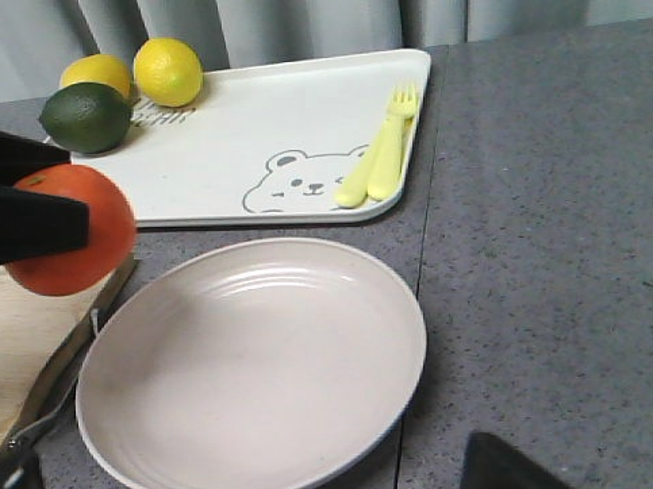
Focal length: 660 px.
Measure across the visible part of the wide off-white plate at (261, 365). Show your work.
Actual size ≈ 18.7 cm
Opposite edges: (92, 453), (411, 293)
Apparent size = √((411 − 92)² + (453 − 293)²) = 357 px
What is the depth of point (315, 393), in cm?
36.0
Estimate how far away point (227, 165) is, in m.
0.579
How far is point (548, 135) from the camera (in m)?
0.484
